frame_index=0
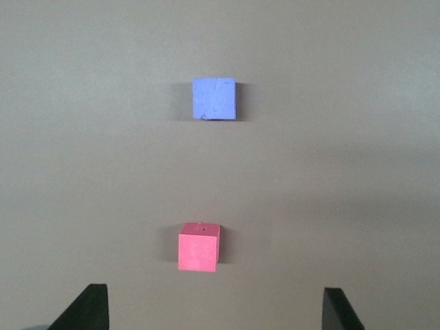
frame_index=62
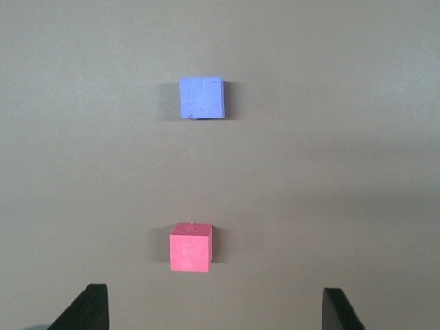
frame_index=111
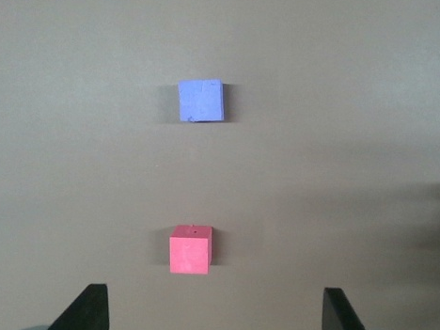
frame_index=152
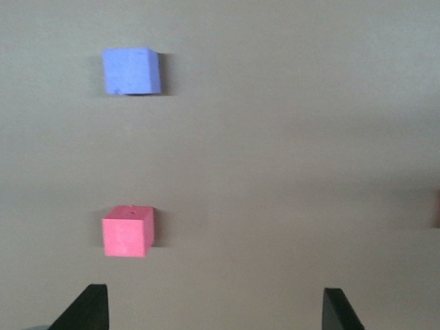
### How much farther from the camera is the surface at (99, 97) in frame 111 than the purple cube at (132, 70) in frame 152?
11.0 cm.

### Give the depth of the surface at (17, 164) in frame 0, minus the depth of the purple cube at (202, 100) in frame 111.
9.8 cm.

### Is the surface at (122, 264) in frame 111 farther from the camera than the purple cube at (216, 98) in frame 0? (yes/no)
Yes.

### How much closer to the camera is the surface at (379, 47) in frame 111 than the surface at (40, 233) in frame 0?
8.8 cm.

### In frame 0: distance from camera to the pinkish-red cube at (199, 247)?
56.8 cm.

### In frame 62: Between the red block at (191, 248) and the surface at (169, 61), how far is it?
29.7 cm.

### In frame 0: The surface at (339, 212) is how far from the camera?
60.2 cm.

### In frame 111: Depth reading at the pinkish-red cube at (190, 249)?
56.7 cm.

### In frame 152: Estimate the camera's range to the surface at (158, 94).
55.5 cm.

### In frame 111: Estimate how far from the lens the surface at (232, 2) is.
56.6 cm.

